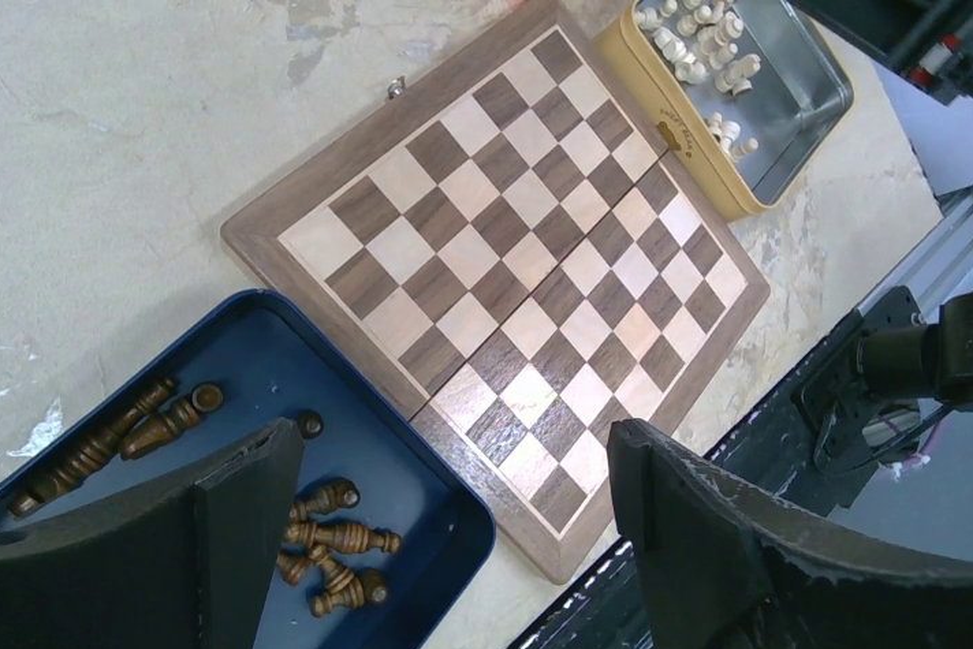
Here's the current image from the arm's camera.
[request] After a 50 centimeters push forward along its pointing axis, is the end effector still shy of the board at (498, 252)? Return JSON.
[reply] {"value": false}
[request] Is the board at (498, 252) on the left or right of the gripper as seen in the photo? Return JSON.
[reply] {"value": "right"}
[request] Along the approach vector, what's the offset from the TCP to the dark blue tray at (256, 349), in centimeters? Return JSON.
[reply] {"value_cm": 12.8}
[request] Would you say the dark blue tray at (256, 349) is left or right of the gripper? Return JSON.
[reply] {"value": "left"}
